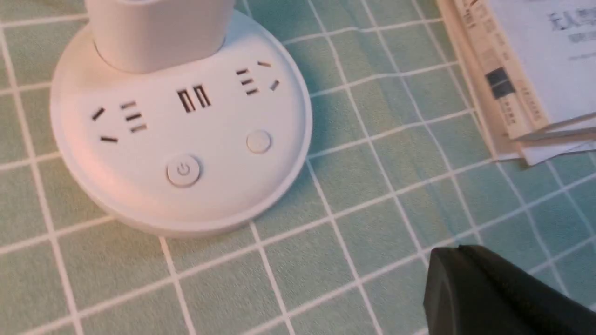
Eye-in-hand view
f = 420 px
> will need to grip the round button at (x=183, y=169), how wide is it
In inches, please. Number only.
0.6
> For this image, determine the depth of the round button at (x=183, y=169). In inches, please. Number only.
7.9
